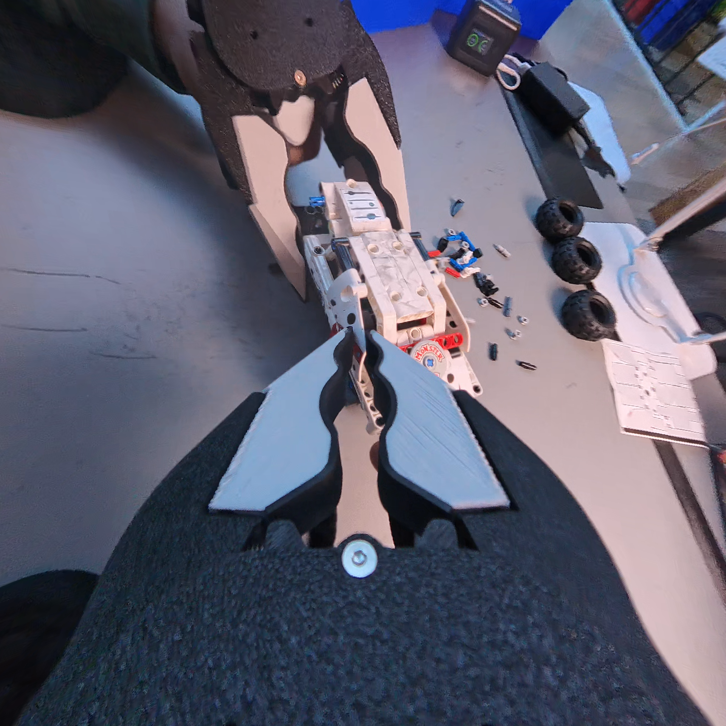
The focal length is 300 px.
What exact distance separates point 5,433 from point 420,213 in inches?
13.60

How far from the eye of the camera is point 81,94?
0.22 m

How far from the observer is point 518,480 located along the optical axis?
6.9 cm

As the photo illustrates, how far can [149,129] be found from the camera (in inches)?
9.46

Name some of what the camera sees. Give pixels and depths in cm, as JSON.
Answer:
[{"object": "black power brick", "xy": [554, 94], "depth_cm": 44.0}]

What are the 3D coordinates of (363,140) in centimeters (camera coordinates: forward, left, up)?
(18.4, 0.0, 13.5)

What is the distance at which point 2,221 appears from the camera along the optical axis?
18.7 cm

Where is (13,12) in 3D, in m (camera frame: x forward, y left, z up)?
(0.209, 0.240, 0.241)

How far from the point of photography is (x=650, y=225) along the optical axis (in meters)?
1.95

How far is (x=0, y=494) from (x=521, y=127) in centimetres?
63.5

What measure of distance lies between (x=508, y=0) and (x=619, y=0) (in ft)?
16.26

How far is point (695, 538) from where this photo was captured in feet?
0.95

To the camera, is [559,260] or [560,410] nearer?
[560,410]

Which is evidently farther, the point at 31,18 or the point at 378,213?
the point at 31,18

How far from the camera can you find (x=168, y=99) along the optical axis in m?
0.25

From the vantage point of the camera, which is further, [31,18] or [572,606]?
[31,18]

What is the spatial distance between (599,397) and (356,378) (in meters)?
0.29

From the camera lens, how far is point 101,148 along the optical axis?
22.2 cm
